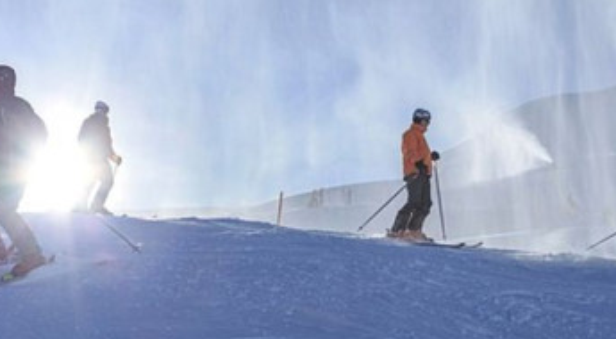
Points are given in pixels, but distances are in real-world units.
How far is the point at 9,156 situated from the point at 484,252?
20.5ft

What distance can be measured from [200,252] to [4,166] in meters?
2.34

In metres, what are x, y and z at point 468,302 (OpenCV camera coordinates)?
(1.55, 1.28, 8.97)

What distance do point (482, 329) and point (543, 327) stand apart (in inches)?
23.1

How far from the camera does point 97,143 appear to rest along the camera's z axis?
18.2 m

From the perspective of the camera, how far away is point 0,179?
10105 mm

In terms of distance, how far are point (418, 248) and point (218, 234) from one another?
2643 mm

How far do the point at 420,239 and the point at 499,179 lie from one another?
167 feet

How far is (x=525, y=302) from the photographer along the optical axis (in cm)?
901

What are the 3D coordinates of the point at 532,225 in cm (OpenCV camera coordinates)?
(952, 240, 3889)

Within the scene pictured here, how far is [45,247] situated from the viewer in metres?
11.2

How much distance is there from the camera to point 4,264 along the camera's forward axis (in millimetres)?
10260

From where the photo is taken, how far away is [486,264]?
11.2 meters

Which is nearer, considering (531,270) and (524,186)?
(531,270)

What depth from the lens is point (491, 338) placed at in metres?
7.87

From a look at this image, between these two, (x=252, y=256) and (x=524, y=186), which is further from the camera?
(x=524, y=186)

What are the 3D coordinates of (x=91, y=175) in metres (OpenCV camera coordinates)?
(-4.07, 0.10, 18.18)

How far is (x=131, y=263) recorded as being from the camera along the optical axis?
402 inches

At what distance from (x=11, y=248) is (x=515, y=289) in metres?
5.42

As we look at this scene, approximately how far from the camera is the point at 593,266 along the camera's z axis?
11585 millimetres
